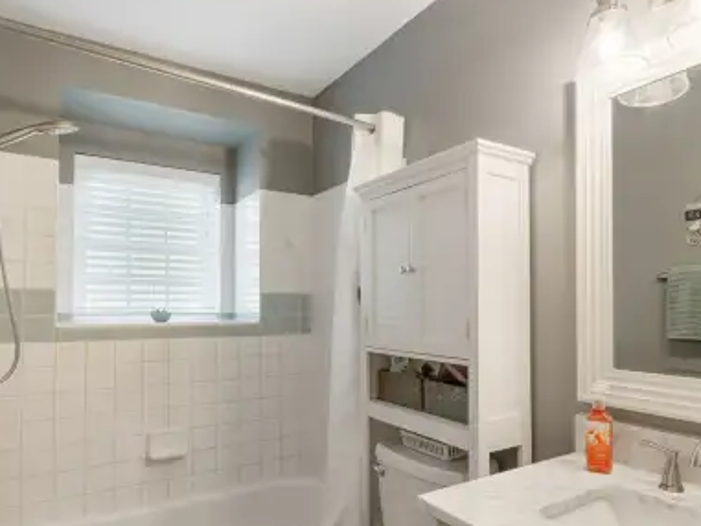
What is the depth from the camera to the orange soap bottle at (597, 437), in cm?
122.6
